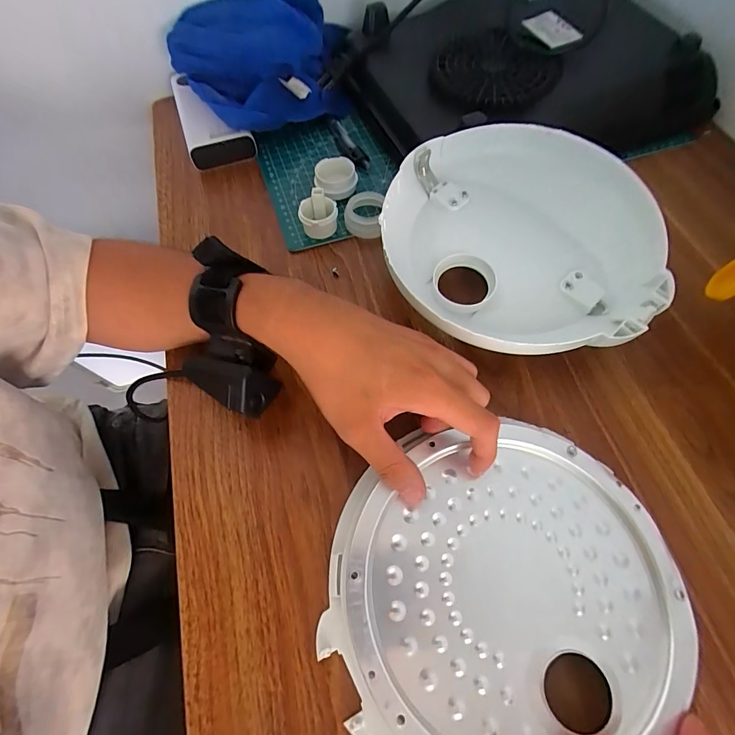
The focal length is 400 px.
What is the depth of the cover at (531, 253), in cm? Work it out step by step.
Endpoints: (380, 235), (668, 235)
Physical span ≈ 23.3 cm
Span in the image = 668 − 380 = 288 px
Distance = focal length × physical span / span in the image = 400 × 23.3 / 288 = 32.4 cm
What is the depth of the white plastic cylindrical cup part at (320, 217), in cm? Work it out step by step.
Endpoints: (317, 187), (317, 240)
Physical span ≈ 4.8 cm
Span in the image = 240 − 187 = 53 px
Distance = focal length × physical span / span in the image = 400 × 4.8 / 53 = 36.2 cm
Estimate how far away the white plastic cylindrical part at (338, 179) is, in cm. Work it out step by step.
Endpoints: (337, 156), (337, 201)
Physical span ≈ 4.3 cm
Span in the image = 201 − 156 = 45 px
Distance = focal length × physical span / span in the image = 400 × 4.3 / 45 = 38.2 cm
